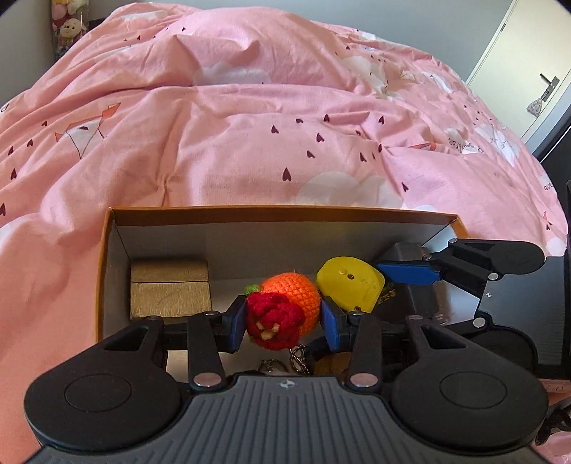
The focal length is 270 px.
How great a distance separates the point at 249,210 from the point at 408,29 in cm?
216.9

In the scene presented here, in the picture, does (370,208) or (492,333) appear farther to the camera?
(370,208)

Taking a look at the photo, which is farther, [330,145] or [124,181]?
[330,145]

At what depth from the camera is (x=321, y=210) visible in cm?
18.0

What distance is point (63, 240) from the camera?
0.166 meters

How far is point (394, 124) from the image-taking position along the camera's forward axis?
15.75 inches

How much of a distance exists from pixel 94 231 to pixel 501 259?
323mm

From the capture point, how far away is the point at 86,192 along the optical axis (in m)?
0.197

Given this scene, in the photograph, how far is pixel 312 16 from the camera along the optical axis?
131.5cm

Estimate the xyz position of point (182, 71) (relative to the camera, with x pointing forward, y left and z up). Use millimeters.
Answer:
(374, 183, 293)

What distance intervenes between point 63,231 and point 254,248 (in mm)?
170

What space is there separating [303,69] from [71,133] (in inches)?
15.60

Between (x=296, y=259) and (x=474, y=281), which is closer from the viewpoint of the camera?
(x=474, y=281)

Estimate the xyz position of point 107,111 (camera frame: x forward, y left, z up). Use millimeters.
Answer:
(287, 257, 183)

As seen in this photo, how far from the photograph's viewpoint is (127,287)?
0.166m

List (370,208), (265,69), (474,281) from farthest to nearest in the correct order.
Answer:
(265,69), (370,208), (474,281)

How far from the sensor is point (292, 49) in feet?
1.307

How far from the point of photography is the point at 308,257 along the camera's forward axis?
0.792 ft

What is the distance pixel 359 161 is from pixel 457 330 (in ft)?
0.870

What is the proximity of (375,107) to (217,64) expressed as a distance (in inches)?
11.39

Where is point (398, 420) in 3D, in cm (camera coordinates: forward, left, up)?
(4.6, -2.5, -4.1)

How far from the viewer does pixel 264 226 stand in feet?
0.594

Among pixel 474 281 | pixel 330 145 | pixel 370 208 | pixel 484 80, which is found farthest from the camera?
pixel 484 80
